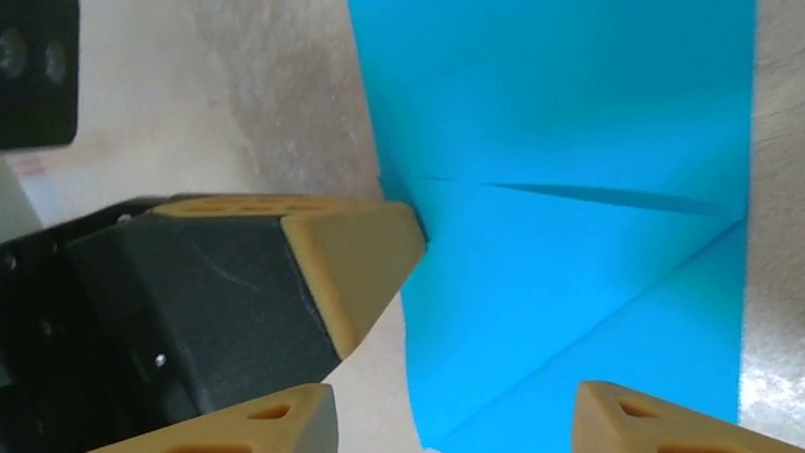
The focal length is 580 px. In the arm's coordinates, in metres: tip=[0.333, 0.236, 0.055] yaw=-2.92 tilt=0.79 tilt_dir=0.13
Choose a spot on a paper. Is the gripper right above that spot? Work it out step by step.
Paper: at (572, 60)
Going straight down, the gripper lands at: (601, 305)
Offset right in the image ≈ -0.011 m
Offset up in the image ≈ 0.050 m
Image right, in the arm's axes = (cos(yaw), sin(yaw)) = (cos(-2.92), sin(-2.92)) = (-0.976, -0.220)
Image up, in the arm's axes = (-sin(yaw), cos(yaw)) = (0.220, -0.976)
Move = offset right × image right + offset up × image up = -0.011 × (-0.976, -0.220) + 0.050 × (0.220, -0.976) = (0.022, -0.046) m
Goal = tip + move = (0.333, 0.236) + (0.022, -0.046) = (0.355, 0.190) m
Length of the move = √(0.022² + (-0.046)²) = 0.051 m
Lined up (within 0.02 m)? 0.051 ≥ 0.02, so no
